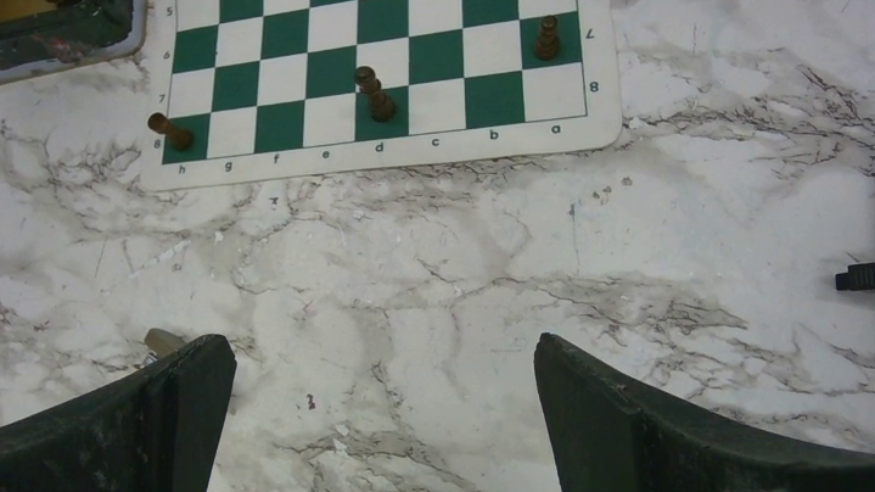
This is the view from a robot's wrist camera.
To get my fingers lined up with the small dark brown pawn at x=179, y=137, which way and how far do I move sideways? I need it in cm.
Left by 15.1 cm.
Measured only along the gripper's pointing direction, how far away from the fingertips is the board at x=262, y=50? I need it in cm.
Approximately 29.6 cm.
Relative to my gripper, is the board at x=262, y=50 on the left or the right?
Left.
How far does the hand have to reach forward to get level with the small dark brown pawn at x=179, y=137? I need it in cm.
Approximately 23.8 cm.
